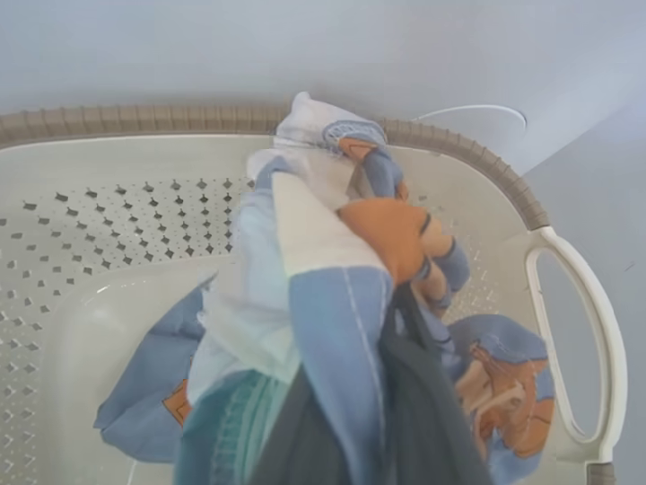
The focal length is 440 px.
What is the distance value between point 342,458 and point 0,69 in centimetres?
18.0

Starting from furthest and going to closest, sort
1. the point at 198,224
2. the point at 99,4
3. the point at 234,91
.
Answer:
the point at 198,224 → the point at 234,91 → the point at 99,4

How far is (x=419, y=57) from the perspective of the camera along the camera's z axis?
195 millimetres

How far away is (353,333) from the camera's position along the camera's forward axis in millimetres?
73

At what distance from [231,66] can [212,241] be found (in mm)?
136

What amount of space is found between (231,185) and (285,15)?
104mm

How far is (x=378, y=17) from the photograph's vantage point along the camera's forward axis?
16.5cm

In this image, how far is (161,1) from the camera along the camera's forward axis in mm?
144

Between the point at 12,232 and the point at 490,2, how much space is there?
241 mm

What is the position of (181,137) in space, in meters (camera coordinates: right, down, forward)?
(-0.061, -0.046, 0.197)

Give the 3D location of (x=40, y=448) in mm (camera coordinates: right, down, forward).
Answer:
(-157, 115, 272)

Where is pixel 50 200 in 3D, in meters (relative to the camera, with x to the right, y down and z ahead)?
(-0.125, -0.020, 0.217)

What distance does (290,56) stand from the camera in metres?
0.181

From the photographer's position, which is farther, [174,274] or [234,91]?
[174,274]

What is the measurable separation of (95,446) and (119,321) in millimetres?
72

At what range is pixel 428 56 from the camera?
194 millimetres

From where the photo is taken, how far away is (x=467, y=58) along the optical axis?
0.657 ft

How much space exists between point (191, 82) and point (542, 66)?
176 millimetres

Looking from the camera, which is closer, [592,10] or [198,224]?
[592,10]

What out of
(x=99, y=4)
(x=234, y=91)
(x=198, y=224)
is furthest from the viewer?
(x=198, y=224)

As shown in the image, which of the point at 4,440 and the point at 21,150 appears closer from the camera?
the point at 21,150

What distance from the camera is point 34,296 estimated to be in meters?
0.275

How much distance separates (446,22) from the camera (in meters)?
0.172
